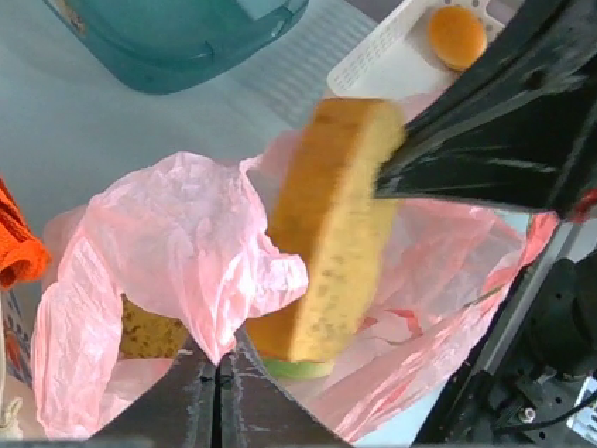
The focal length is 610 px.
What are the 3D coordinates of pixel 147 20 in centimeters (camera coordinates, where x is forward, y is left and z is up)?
(66.3, 16.7, 22.2)

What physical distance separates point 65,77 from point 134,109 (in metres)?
0.077

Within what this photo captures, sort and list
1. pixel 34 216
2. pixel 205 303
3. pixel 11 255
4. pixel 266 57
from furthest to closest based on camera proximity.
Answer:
pixel 266 57
pixel 34 216
pixel 11 255
pixel 205 303

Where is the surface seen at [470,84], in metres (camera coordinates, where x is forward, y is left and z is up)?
(0.266, -0.070, 0.058)

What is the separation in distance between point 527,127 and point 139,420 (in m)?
0.222

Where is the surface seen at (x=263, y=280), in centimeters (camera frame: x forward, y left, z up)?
(13.9, 0.9, -1.3)

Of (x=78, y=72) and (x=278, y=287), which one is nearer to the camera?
(x=278, y=287)

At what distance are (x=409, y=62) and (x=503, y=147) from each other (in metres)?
0.499

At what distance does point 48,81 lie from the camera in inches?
22.98

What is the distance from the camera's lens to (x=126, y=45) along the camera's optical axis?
536 millimetres

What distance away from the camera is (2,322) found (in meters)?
0.215

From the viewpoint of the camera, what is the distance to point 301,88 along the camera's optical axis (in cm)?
67.8

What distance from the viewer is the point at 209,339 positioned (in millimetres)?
123

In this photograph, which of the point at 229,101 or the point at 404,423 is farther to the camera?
the point at 229,101

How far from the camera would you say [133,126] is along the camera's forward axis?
58.6 cm

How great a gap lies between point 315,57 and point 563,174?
481mm

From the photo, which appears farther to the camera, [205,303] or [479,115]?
[479,115]

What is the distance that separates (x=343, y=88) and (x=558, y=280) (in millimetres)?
287

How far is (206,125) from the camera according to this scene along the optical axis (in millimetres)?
614

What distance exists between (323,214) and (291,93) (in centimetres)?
45.3

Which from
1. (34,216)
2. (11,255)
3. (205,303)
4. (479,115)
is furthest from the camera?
(34,216)

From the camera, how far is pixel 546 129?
0.261 metres

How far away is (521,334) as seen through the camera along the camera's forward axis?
0.582 m
